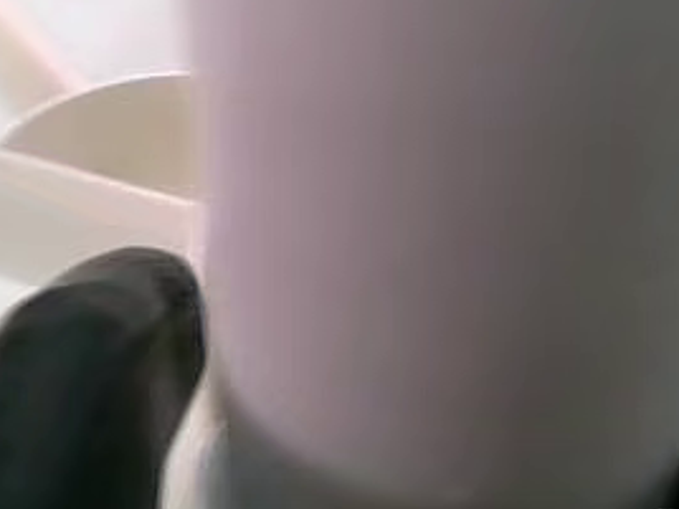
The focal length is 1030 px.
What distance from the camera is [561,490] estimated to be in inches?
2.54

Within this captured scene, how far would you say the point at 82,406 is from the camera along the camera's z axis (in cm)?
6.4

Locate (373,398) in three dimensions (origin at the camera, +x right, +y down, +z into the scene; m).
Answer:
(0.002, 0.008, 0.061)

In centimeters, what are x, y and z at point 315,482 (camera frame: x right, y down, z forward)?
(-0.2, 1.5, 6.8)

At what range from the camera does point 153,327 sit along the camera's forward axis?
0.227 feet

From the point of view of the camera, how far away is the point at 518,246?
53mm

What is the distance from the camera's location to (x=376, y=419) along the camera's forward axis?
2.44 inches

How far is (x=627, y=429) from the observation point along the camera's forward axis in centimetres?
6.2

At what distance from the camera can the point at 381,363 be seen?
0.195ft

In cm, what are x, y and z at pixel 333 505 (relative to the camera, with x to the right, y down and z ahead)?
(0.0, 1.6, 6.8)

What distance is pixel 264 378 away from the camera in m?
0.07

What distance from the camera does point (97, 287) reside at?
0.234 ft
